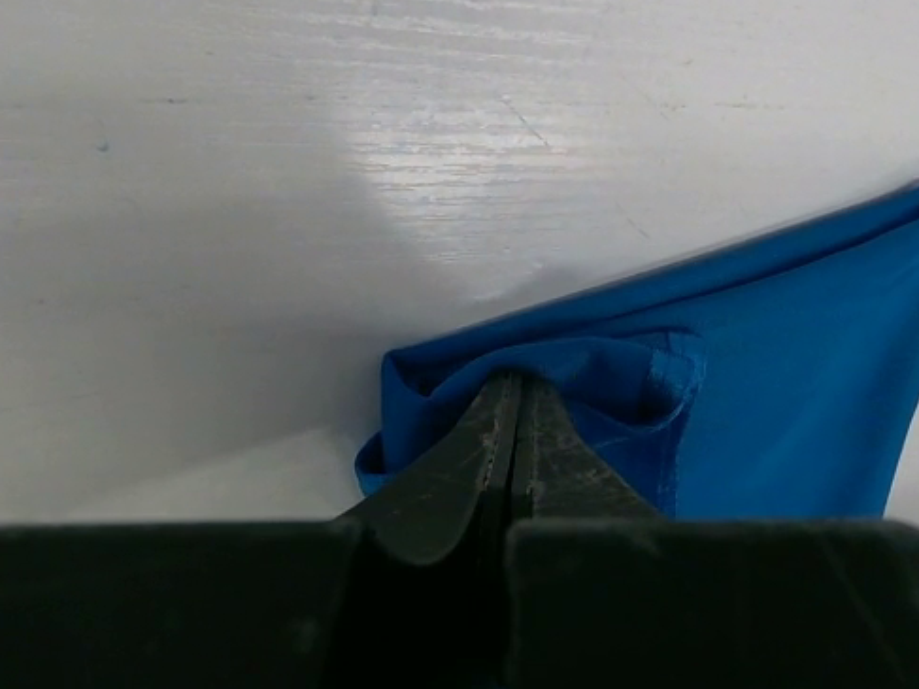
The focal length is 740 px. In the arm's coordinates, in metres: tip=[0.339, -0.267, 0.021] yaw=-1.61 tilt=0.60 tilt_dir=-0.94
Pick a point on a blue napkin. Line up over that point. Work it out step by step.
Blue napkin: pixel (746, 380)
Going straight down, the gripper lands at: (500, 360)
Gap right in the picture ≈ 0.069 m
Gap up in the picture ≈ -0.026 m
Picture right, in the arm's axes = (cos(yaw), sin(yaw)) = (cos(-1.61), sin(-1.61)) = (-0.039, -0.999)
Picture up, in the arm's axes = (-sin(yaw), cos(yaw)) = (0.999, -0.039)
Move = gap right × picture right + gap up × picture up = 0.069 × (-0.039, -0.999) + (-0.026) × (0.999, -0.039) = (-0.029, -0.068) m
Target = tip + move = (0.339, -0.267) + (-0.029, -0.068) = (0.310, -0.335) m
Distance to move = √((-0.029)² + (-0.068)²) = 0.074 m
Already lined up (within 0.02 m)? 0.074 ≥ 0.02, so no
